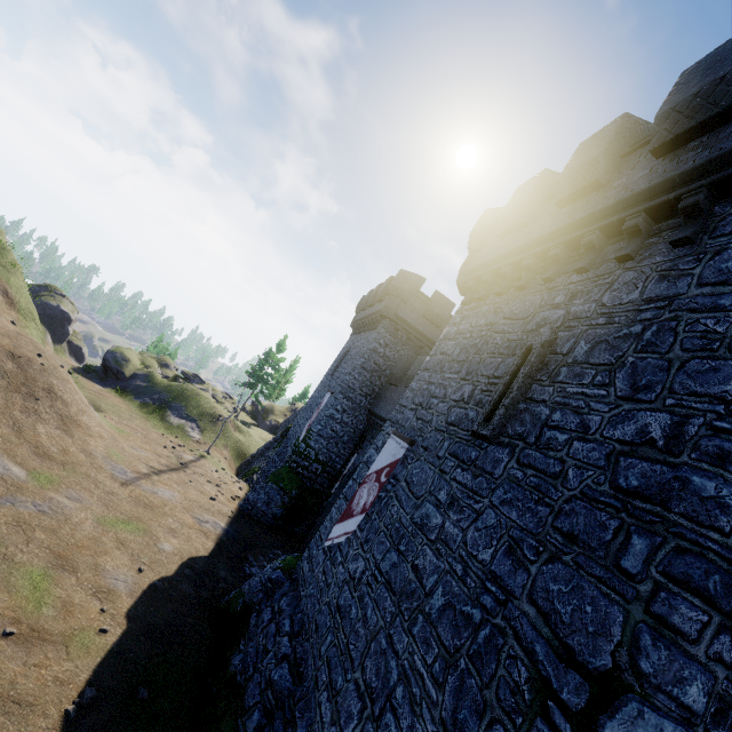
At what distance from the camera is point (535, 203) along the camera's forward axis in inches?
424

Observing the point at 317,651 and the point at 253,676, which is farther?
the point at 253,676

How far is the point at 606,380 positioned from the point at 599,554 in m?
2.62

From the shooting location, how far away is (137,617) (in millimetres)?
10117

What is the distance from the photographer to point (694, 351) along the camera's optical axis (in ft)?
15.6

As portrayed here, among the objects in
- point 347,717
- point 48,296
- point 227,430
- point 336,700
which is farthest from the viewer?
point 48,296

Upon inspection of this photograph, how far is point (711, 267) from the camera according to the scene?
526 cm

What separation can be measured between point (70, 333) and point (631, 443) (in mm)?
57670

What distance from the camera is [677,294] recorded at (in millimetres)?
5484

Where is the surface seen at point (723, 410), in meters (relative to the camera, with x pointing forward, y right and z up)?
(4.07, 3.97, -0.49)

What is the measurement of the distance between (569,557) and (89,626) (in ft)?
36.8

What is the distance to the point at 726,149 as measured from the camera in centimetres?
559

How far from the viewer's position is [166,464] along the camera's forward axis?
21.0 metres

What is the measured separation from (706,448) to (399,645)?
5.36 metres

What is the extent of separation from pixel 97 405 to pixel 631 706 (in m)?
30.5

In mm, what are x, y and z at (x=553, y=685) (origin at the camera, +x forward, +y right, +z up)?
(3926, 2006, -3429)

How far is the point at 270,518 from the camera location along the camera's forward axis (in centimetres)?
2056

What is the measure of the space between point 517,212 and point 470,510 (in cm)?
888

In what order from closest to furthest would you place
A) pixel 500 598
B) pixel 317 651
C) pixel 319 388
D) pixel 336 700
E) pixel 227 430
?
pixel 500 598
pixel 336 700
pixel 317 651
pixel 319 388
pixel 227 430

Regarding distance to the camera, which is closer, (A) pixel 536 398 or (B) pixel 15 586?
(A) pixel 536 398

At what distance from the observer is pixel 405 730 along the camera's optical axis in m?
5.12

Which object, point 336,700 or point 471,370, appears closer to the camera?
point 336,700

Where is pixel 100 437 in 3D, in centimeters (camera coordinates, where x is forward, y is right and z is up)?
(1841, -1337, -359)
